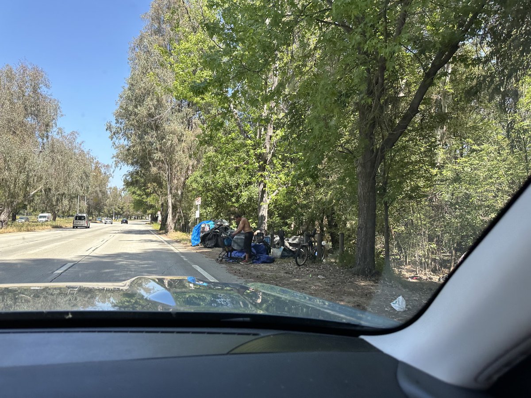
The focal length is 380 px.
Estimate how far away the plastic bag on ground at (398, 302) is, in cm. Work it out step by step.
Endpoints: (395, 299), (404, 310)
True span ≈ 22.5 cm
Apparent span = √((404 - 395)² + (310 - 299)²) = 14 px
Depth = focal length × true span / apparent span = 380 × 22.5 / 14 = 610.7 cm
